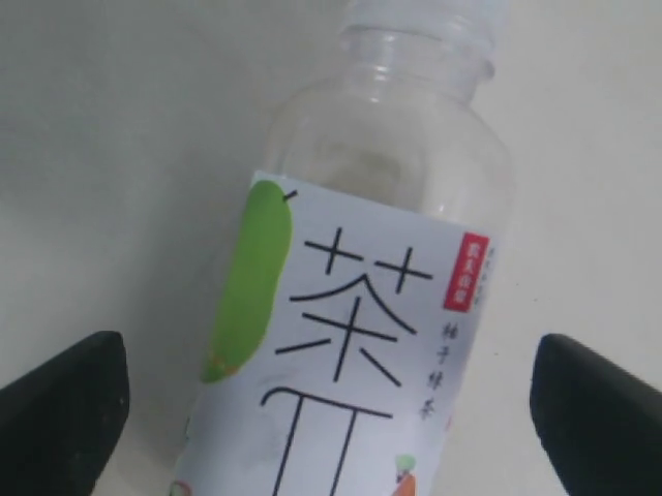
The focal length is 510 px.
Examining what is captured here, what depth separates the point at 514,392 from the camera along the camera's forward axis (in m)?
0.179

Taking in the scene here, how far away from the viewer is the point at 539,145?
173 mm

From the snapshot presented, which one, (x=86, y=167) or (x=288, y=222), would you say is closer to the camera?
(x=288, y=222)

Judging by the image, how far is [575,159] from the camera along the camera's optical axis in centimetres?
17.4

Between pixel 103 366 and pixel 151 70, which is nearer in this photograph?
pixel 103 366

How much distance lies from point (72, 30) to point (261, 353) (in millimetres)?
130

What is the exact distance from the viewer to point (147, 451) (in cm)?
17.9

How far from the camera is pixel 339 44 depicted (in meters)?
0.170

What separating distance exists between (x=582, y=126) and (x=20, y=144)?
0.616 feet

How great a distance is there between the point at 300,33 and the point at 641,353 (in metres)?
0.160

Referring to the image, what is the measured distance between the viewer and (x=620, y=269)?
17.7cm

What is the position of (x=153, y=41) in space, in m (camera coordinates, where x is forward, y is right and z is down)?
(0.169, -0.058, -0.062)

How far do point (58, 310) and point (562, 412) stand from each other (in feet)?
0.514

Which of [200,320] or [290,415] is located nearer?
[290,415]

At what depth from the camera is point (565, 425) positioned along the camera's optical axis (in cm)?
10.6

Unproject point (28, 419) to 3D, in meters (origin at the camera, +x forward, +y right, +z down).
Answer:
(0.083, -0.048, 0.031)

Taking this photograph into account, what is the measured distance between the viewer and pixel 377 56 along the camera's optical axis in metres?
0.127
